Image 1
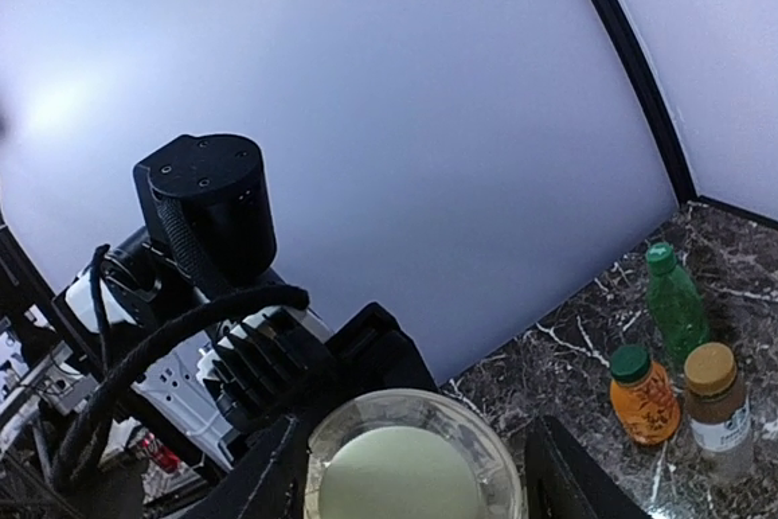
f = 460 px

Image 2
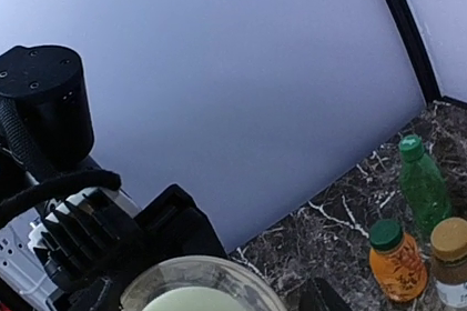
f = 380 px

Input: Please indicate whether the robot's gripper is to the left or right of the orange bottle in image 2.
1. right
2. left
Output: 2
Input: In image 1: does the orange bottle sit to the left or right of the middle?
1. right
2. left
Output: 1
